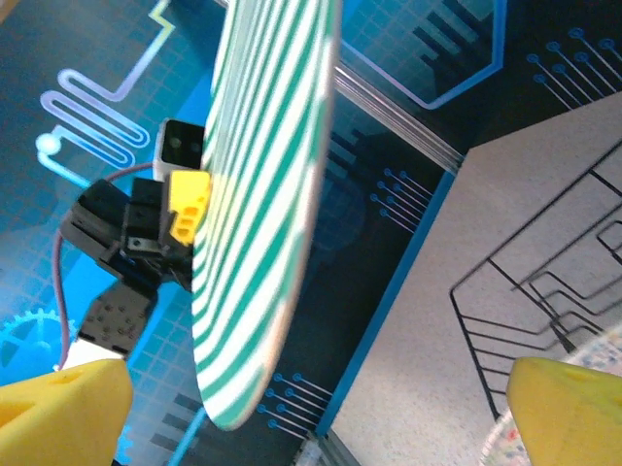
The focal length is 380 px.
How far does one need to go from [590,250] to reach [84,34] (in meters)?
0.94

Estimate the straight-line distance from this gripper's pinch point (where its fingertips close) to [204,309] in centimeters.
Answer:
14.9

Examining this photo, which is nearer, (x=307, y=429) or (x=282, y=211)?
(x=282, y=211)

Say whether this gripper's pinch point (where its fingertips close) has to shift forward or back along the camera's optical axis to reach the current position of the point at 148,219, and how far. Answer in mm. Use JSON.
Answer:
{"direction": "forward", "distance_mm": 228}

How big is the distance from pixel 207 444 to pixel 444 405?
500 millimetres

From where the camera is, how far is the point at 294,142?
102mm

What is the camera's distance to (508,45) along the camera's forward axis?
0.61 metres

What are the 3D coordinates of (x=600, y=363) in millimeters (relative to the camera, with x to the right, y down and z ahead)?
(141, 62, 184)

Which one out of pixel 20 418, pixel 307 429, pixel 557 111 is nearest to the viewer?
pixel 20 418

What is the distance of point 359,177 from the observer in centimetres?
90.1

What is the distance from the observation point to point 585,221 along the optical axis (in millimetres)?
506

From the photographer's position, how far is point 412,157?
948 mm

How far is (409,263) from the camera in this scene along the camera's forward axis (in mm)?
875

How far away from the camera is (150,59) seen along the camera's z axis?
2.534ft

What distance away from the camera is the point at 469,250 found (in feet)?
2.27

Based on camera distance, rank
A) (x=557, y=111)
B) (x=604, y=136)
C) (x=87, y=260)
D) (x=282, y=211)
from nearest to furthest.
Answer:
(x=282, y=211) → (x=604, y=136) → (x=557, y=111) → (x=87, y=260)

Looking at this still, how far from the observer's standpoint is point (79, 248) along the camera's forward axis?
14.75 inches

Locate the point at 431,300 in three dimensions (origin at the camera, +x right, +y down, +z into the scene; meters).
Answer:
(0.224, 0.119, 0.711)

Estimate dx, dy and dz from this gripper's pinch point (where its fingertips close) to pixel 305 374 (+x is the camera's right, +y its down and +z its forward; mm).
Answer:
(-16, 270, 749)

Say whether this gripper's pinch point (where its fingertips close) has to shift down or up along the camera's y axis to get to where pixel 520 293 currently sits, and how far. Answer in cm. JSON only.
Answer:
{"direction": "down", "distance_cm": 4.6}

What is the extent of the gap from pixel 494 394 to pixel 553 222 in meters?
0.26

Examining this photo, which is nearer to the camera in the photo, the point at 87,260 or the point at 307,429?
the point at 87,260

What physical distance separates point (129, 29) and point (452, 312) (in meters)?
0.83

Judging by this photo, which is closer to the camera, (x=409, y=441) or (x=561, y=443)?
(x=561, y=443)

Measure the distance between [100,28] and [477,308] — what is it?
0.87 meters

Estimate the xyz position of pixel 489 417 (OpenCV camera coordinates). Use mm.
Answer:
(222, 227, 473)

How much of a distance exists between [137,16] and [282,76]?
2.744ft
